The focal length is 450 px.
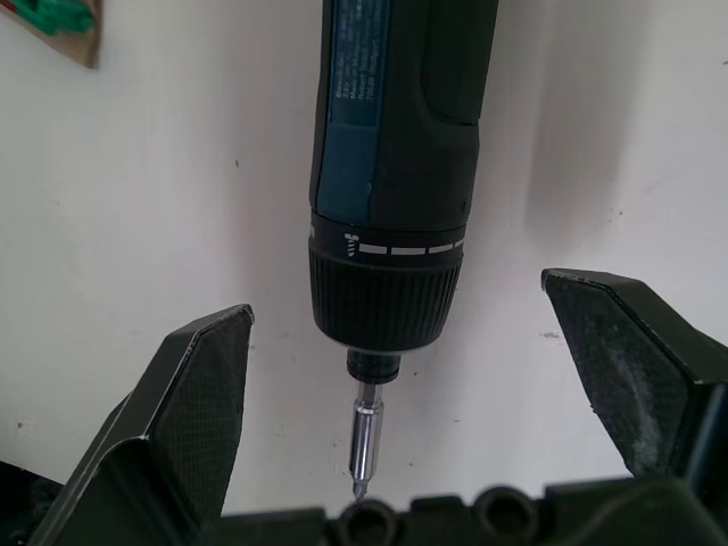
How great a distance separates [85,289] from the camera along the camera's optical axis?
18.7cm

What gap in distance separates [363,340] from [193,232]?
0.084 m

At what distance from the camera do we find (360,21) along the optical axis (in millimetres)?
92

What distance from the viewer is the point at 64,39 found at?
15.0cm

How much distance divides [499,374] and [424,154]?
0.077 meters

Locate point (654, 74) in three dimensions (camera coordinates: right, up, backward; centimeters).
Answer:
(7.1, 4.8, -10.7)

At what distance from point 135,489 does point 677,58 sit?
0.141m

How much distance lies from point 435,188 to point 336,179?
22mm

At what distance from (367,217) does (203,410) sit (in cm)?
5.3

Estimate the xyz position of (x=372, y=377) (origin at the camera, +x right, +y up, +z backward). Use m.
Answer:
(0.002, -0.028, -0.119)

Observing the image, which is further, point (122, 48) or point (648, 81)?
point (122, 48)

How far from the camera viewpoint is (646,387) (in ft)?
0.226

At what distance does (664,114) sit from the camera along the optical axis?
0.109 m

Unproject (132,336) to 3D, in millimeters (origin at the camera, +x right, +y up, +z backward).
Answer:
(-97, -28, -187)

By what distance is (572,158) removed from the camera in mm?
117

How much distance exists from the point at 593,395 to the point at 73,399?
0.227 m

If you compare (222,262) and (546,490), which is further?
(222,262)

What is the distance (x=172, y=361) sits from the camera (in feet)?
0.239

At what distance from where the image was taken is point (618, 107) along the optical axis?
0.111 meters

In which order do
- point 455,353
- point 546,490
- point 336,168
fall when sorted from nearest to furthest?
point 546,490 → point 336,168 → point 455,353

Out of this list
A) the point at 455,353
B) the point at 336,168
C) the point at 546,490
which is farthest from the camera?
the point at 455,353

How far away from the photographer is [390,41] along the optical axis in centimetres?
9.1

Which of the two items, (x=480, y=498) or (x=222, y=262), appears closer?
(x=480, y=498)
